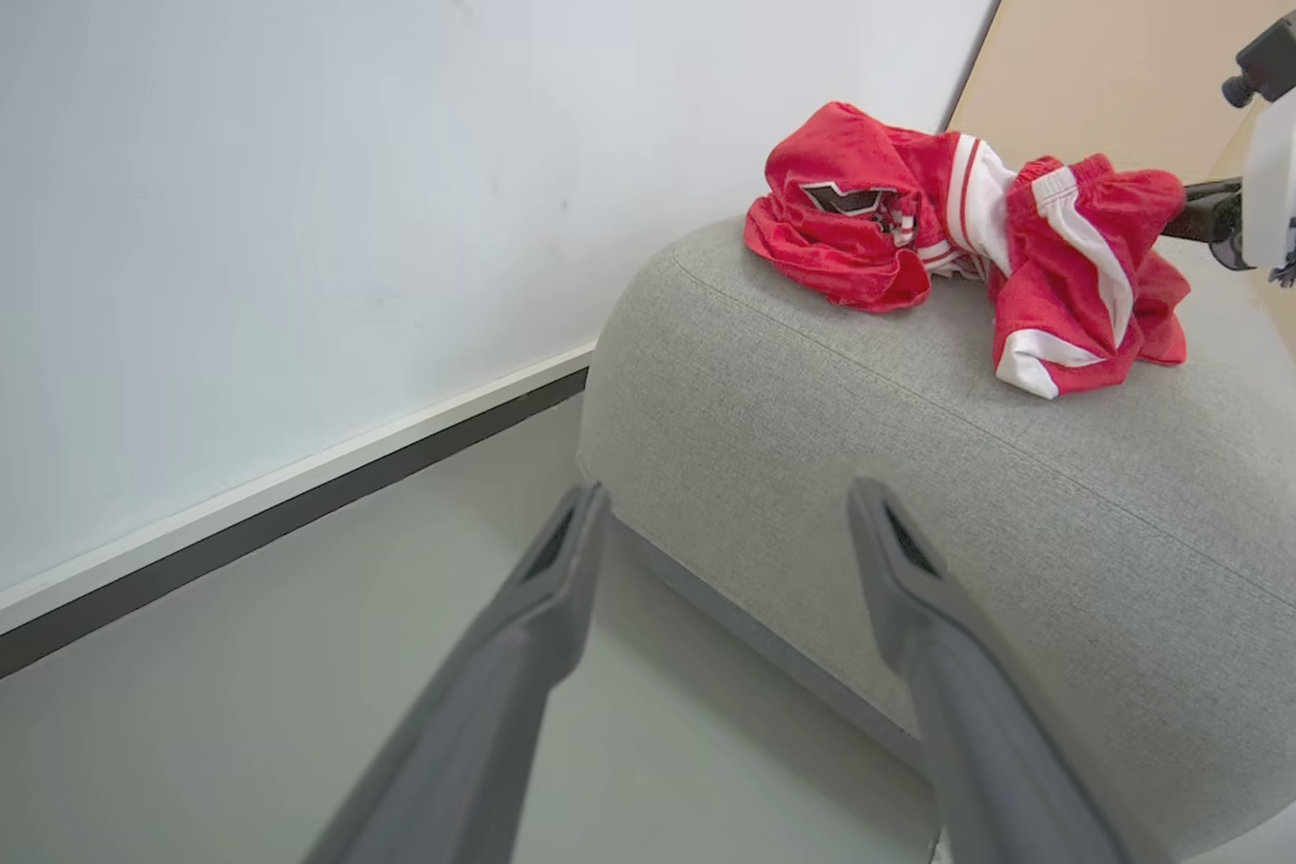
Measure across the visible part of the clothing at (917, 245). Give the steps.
Physical size: about 29.1 cm
Endpoints: (749, 212), (1183, 298)
Size in pixels = sqrt((1183 - 749)^2 + (298 - 212)^2) = 442 px
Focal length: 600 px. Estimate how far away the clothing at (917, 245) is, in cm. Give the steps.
Distance = focal length * physical size / size in pixels = 600 * 29.1 / 442 = 39.5 cm
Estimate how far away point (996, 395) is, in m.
0.359
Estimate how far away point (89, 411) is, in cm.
37.0
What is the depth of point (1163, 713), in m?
0.322
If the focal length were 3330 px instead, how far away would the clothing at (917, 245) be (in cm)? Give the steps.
Distance = focal length * physical size / size in pixels = 3330 * 29.1 / 442 = 219.2 cm
